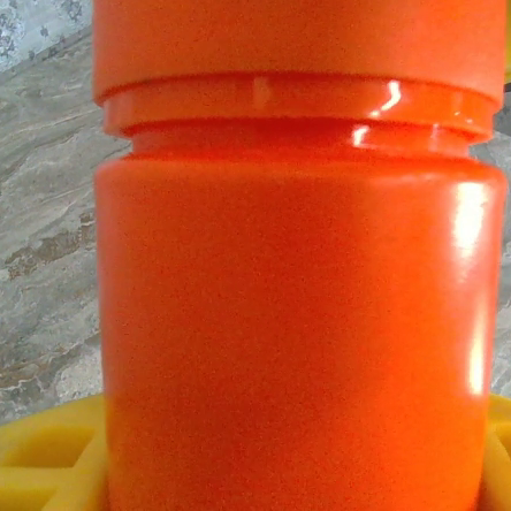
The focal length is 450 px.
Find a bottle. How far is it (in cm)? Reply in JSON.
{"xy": [298, 305], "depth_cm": 4.8}
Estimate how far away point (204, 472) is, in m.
0.053
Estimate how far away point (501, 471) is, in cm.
6.1
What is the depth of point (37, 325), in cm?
34.2
